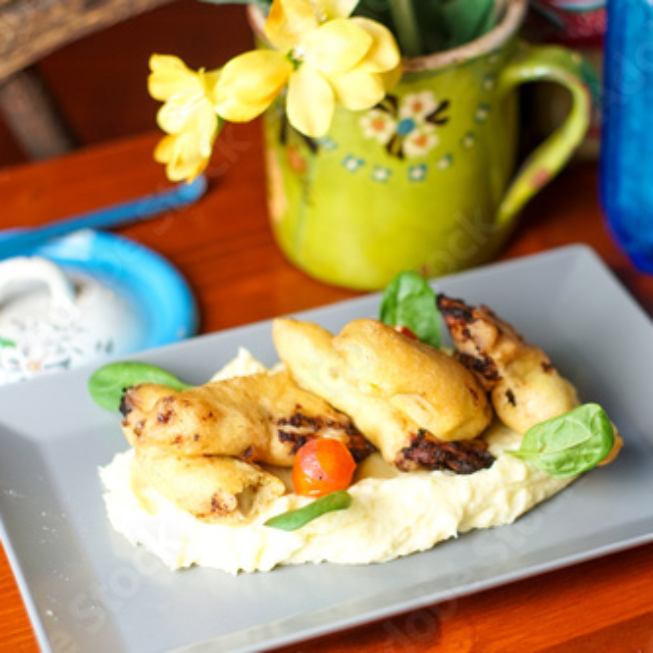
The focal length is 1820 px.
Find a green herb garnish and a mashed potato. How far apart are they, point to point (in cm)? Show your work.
Green herb garnish: at (569, 442), depth ~ 78.0 cm
Mashed potato: at (340, 532), depth ~ 76.9 cm
Offset in the image plane ~ 10.5 cm
Depth offset = 78.0 - 76.9 = 1.1 cm
Distance = sqrt(offset in the image plane**2 + depth offset**2) = sqrt(10.5**2 + 1.1**2) = 10.6 cm
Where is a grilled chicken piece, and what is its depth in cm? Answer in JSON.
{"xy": [228, 440], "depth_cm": 78.1}
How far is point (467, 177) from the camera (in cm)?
93.8
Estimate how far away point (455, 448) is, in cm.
79.8
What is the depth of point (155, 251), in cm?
100.8
